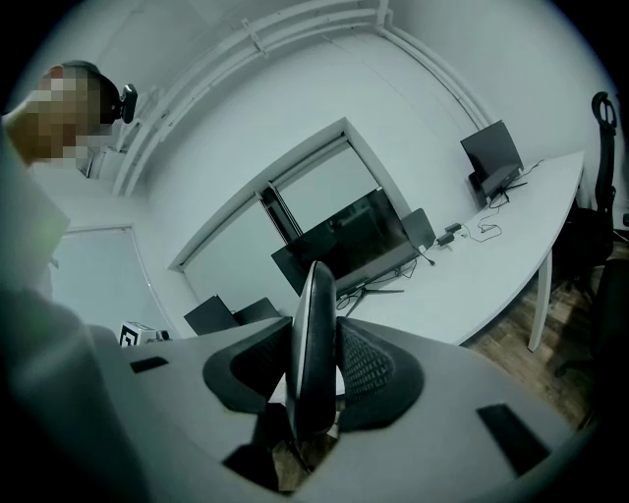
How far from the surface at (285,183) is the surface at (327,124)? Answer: Around 51.2 centimetres.
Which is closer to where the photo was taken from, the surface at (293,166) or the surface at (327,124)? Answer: The surface at (327,124).
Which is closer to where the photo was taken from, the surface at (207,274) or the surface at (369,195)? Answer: The surface at (369,195).
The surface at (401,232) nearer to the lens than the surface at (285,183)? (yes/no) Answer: Yes.
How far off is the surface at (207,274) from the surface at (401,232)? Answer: Around 159.2 centimetres.
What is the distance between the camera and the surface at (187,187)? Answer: Around 101.7 centimetres.
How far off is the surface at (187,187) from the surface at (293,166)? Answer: Around 96.9 centimetres.
